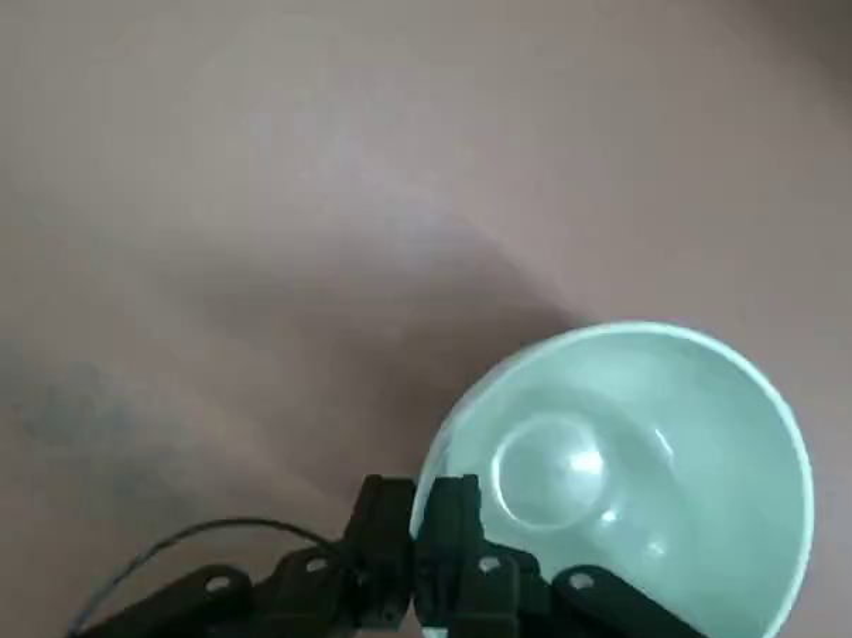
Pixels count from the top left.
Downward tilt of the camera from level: 86 deg
